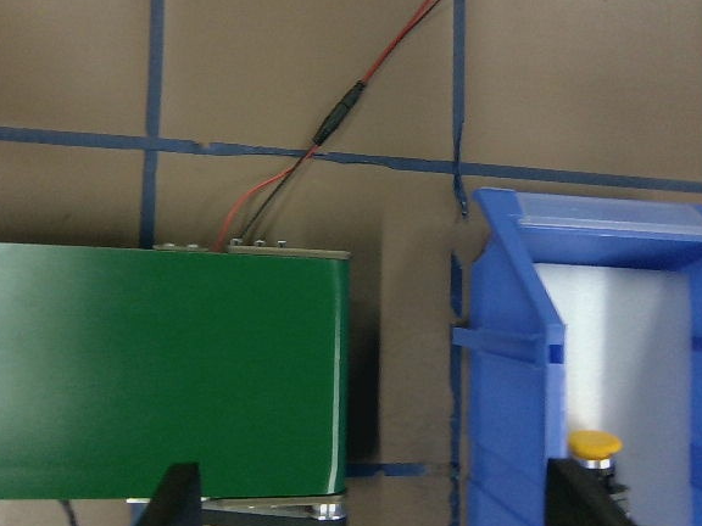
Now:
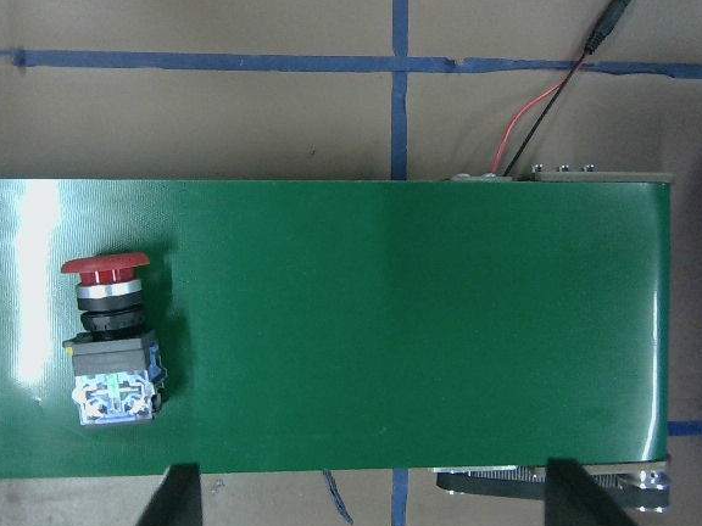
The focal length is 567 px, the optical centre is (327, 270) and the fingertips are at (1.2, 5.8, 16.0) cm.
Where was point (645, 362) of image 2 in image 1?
[325, 408]
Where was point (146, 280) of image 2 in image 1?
out of view
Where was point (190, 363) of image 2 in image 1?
out of view
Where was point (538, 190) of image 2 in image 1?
[226, 261]
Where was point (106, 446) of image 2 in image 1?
out of view
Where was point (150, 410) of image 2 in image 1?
out of view
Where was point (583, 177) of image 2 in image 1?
[268, 251]
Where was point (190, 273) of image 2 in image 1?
out of view
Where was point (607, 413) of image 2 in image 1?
[289, 452]
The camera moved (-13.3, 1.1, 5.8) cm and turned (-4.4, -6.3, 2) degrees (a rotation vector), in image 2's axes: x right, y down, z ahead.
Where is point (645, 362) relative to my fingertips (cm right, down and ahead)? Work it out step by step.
Match in image 1: (325, 408)
Lens distortion: small
With the camera's turn undone = (325, 408) rotated by (4.4, 6.3, -2) degrees = (391, 362)
Disparity in x = 391 - 645 = -254 px
Pixels from centre = 391 - 327 = 64 px
Depth = (focal length × move right - pixels from centre × move ahead) / disparity = (567 × (-13.3) - 64 × 5.8) / (-254) = (-7541.1 - 371.2) / (-254) = -7912.3 / (-254) = 31.2 cm
Right of the camera = (x - centre x) × depth / focal length = (645 - 327) × 31.2 / 567 = 17.5 cm
Down from the camera = (y - centre y) × depth / focal length = (362 - 270) × 31.2 / 567 = 5.1 cm
Offset = (right, down, depth) - fingertips = (17.5, 5.1, 31.2) - (1.2, 5.8, 16.0) = (16.3, -0.7, 15.2) cm
Between the fingers? no
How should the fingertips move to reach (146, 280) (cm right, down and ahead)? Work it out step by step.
Match in image 1: out of view, so can't triangulate
Depth by eye ≈ 28.7 cm
Right of the camera = (x - centre x) × depth / focal length = (146 - 327) × 28.7 / 567 = -9.2 cm
Down from the camera = (y - centre y) × depth / focal length = (280 - 270) × 28.7 / 567 = 0.5 cm
Offset = (right, down, depth) - fingertips = (-9.2, 0.5, 28.7) - (1.2, 5.8, 16.0) = (-10.4, -5.3, 12.7) cm
Between the fingers? no
